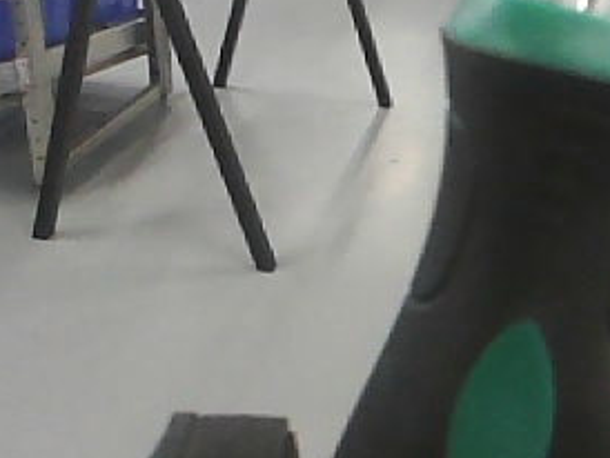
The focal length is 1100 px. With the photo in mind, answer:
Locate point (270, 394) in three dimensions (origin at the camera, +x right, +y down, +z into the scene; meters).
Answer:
(-0.059, 0.294, 1.986)

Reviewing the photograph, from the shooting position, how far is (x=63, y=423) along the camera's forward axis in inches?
76.54

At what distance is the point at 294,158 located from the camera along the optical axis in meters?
2.841

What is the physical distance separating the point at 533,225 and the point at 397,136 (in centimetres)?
288.6

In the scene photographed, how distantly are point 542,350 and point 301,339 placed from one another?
2.052 metres

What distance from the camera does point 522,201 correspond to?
0.091 meters

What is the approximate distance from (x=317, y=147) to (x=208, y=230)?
0.504 m

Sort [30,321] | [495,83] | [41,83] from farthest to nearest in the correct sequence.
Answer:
[41,83]
[30,321]
[495,83]

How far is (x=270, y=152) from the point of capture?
2.885m

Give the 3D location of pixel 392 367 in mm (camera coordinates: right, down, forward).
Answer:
(8, 12, 98)

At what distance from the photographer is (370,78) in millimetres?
3344

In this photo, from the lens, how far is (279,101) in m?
3.188

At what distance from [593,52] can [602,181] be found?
0.45 inches

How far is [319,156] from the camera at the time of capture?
2852mm

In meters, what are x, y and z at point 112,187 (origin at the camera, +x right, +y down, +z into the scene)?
(-0.454, -0.099, 2.726)

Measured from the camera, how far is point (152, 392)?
2.007 m

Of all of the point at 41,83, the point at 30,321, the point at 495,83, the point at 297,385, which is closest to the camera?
the point at 495,83

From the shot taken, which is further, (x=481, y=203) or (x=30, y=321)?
(x=30, y=321)

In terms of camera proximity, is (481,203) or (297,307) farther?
(297,307)

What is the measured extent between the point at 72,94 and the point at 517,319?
228.9 centimetres

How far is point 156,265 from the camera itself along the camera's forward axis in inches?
94.19

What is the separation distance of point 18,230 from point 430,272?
2534mm
